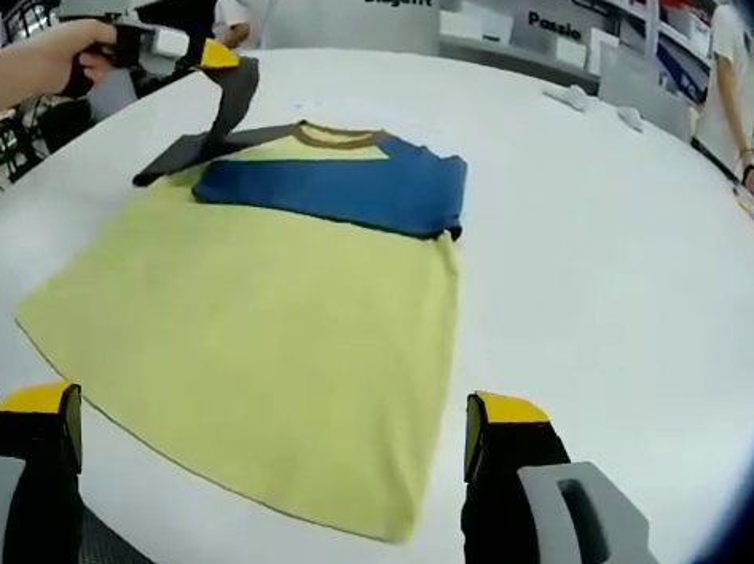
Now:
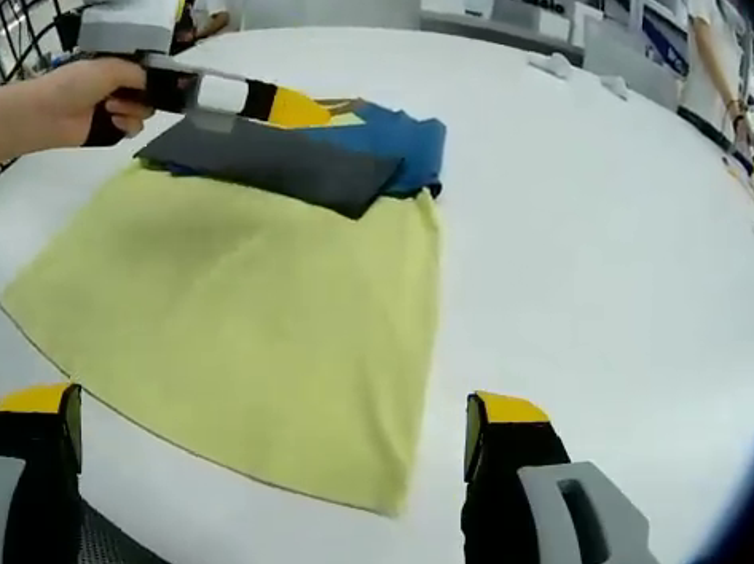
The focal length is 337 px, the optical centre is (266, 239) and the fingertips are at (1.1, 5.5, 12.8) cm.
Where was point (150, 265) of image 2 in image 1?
[169, 287]
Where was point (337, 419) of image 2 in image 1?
[349, 449]
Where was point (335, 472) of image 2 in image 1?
[346, 502]
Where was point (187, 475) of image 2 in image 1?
[198, 498]
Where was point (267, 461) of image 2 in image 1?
[278, 489]
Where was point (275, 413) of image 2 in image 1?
[290, 444]
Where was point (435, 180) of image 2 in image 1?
[456, 223]
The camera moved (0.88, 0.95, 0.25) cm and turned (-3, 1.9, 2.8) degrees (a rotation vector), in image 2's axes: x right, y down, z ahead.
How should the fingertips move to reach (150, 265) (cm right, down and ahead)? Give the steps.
Same point in image 1: (169, 287)
Lens distortion: too large to triangulate
Depth by eye ~ 26.3 cm
Right of the camera ~ -9.5 cm
Down from the camera ~ 2.1 cm
From the fingertips = (right, down, depth) - fingertips = (-9.5, 2.1, 26.3) - (1.1, 5.5, 12.8) = (-10.6, -3.4, 13.5) cm
Between the fingers? no
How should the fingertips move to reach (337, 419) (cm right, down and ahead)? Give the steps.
Same point in image 1: (349, 449)
Lens distortion: too large to triangulate
Depth by eye ~ 15.7 cm
Right of the camera ~ 3.7 cm
Down from the camera ~ 9.5 cm
From the fingertips = (right, down, depth) - fingertips = (3.7, 9.5, 15.7) - (1.1, 5.5, 12.8) = (2.6, 4.0, 2.9) cm
Between the fingers? no
